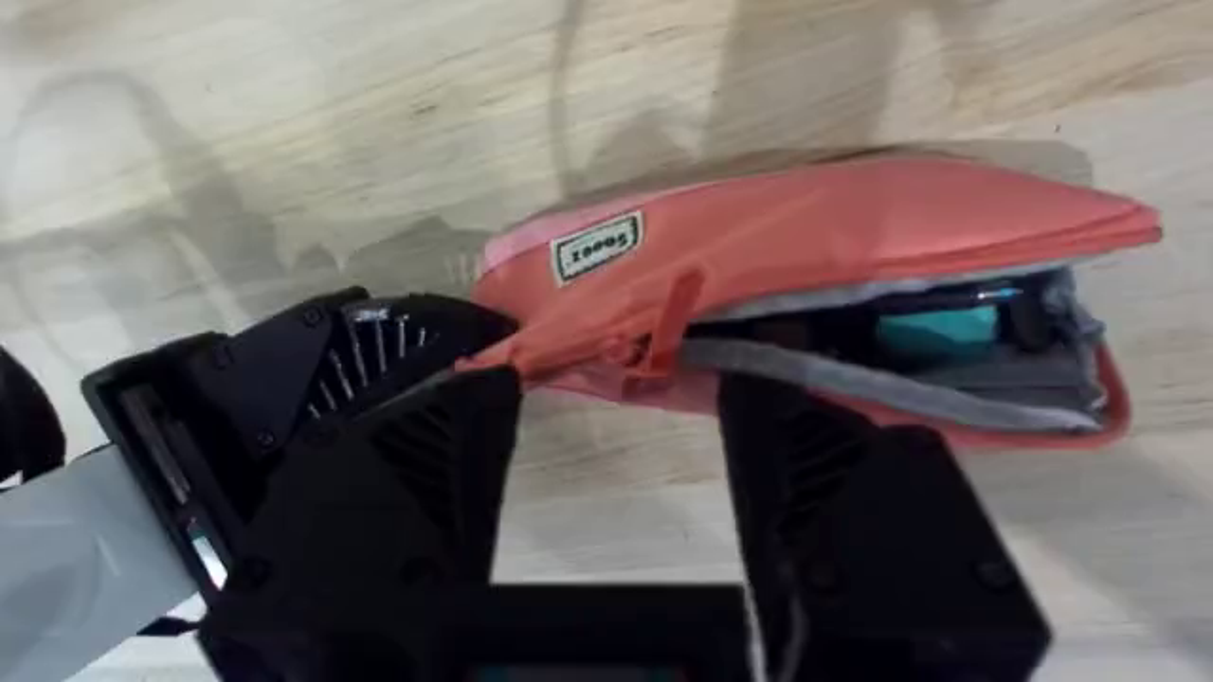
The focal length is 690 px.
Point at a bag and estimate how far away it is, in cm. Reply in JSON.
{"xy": [857, 277], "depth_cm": 19.9}
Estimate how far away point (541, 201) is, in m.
0.293
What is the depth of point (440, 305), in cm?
24.3
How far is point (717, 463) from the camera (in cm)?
32.2
